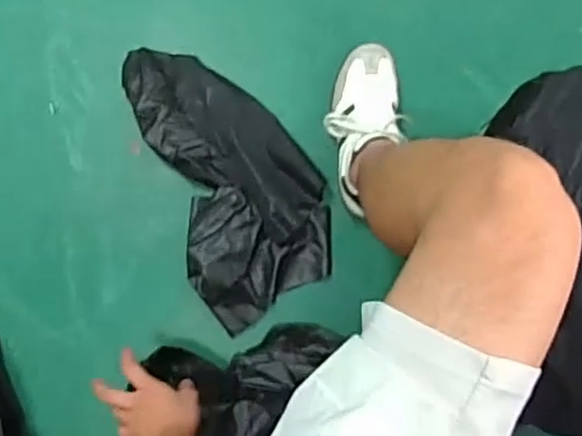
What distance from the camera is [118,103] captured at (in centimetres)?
100.7

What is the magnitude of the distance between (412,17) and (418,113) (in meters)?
0.149

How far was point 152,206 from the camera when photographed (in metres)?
0.987

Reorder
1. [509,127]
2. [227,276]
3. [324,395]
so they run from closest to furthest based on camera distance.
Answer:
[324,395] → [509,127] → [227,276]

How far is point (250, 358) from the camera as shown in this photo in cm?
95.4

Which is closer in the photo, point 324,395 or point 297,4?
point 324,395

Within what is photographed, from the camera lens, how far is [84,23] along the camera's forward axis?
1.032m

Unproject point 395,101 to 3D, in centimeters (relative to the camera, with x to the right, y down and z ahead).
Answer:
(15.4, -17.4, 95.9)

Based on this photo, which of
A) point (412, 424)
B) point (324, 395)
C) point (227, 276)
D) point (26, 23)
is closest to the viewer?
point (412, 424)

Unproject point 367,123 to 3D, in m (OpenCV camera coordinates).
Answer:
(0.108, -0.135, 0.921)

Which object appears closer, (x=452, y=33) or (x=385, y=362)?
(x=385, y=362)

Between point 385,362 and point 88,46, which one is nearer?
point 385,362

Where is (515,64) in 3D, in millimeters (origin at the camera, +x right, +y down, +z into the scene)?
(354, -243, 1028)

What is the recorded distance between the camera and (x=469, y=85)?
3.403ft

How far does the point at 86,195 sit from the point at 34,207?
3.39 inches

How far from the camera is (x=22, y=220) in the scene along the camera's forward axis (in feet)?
3.274

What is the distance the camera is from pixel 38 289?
3.227ft

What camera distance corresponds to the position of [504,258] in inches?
18.33

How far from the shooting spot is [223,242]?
0.941 meters

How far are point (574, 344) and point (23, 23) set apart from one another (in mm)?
937

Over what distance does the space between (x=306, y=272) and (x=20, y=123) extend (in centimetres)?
52.0

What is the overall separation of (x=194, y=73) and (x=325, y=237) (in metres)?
0.332

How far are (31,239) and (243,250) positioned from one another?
1.118 feet
